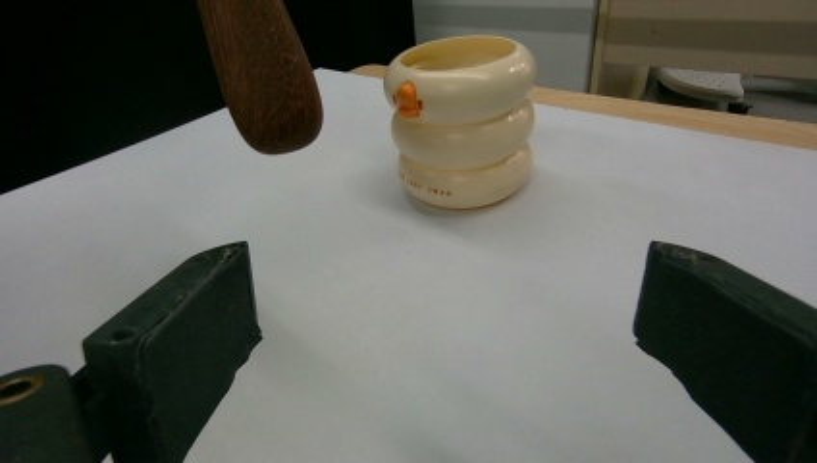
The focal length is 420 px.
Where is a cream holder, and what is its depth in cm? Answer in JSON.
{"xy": [461, 120], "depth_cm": 25.9}
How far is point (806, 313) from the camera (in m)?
0.07
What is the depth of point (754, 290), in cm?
7.2
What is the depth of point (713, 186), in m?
0.29
